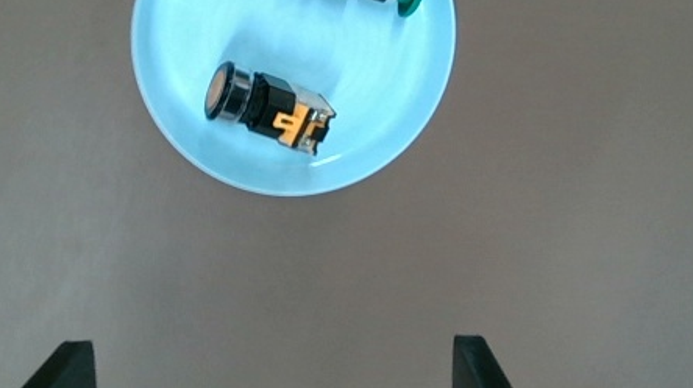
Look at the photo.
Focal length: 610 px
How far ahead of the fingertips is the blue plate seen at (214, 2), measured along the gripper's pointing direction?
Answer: 7.4in forward.
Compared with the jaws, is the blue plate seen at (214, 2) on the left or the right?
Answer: Left, as far as I can tell.
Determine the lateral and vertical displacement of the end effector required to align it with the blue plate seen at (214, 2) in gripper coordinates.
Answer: It's 1.9in left and 4.5in up in the gripper's frame.
